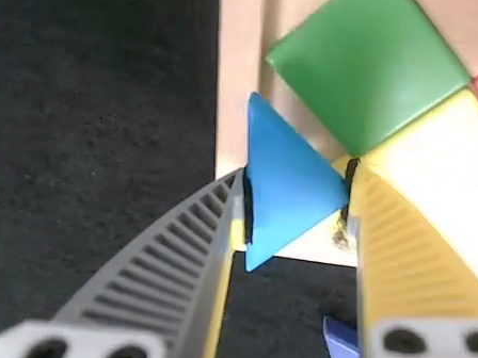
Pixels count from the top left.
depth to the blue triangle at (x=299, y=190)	114 mm
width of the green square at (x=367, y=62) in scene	36 mm
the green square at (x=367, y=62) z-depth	119 mm
